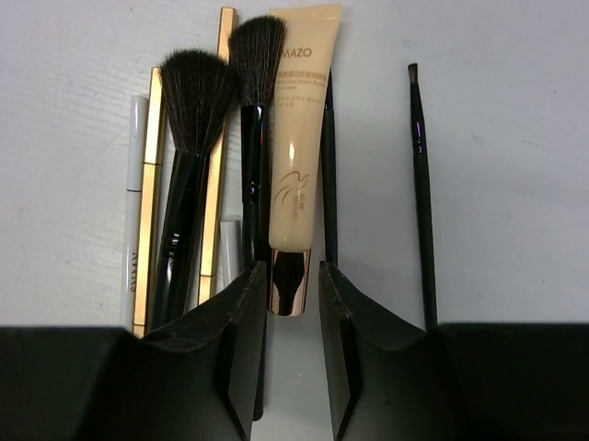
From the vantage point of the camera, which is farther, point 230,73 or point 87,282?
point 87,282

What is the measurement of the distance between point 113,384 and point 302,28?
0.141m

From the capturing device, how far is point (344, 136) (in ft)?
0.514

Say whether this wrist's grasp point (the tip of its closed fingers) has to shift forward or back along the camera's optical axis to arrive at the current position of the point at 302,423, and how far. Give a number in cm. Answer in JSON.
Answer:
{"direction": "forward", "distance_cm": 2.6}

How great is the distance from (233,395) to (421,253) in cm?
11.5

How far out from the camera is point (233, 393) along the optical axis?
7.4 centimetres

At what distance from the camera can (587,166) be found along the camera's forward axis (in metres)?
0.159

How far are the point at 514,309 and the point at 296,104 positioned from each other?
0.137 metres

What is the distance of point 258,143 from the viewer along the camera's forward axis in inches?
5.85

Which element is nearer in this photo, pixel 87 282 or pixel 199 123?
pixel 199 123

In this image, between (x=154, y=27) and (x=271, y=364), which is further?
(x=271, y=364)

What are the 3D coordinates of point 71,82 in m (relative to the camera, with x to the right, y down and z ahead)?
(-0.094, -0.059, 0.153)

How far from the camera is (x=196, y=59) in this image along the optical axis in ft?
0.446

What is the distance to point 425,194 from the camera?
0.515 ft

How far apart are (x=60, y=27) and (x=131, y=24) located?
0.097ft

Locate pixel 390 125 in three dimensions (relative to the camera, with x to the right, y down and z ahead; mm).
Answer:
(43, -41, 156)

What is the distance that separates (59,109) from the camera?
0.506 ft

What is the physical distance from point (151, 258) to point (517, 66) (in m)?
0.179

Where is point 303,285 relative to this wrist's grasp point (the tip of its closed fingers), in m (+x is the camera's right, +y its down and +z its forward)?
(0.005, 0.007, 0.006)

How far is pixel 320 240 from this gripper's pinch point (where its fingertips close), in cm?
2.2

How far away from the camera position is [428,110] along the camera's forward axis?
0.509 feet

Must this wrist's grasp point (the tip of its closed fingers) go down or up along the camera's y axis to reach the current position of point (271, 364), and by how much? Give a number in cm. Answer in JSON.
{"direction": "down", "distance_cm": 4.8}

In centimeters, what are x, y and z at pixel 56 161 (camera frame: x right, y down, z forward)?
(-10.3, -2.5, 15.7)

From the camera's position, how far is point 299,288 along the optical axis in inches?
6.03

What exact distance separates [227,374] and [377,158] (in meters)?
0.117
